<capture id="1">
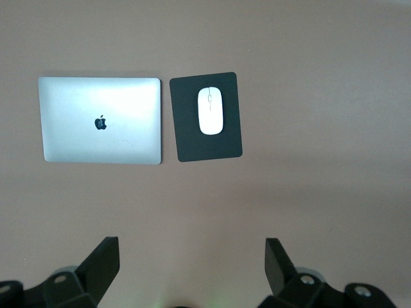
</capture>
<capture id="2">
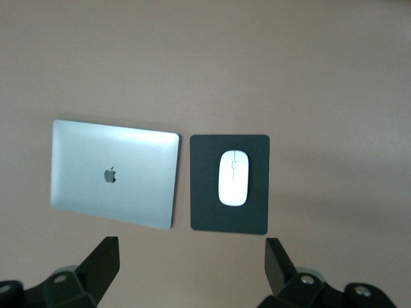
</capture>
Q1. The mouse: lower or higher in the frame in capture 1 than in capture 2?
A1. higher

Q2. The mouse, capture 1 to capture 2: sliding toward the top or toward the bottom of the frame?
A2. toward the bottom

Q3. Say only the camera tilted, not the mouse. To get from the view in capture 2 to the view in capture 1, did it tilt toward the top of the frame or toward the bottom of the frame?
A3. toward the bottom of the frame

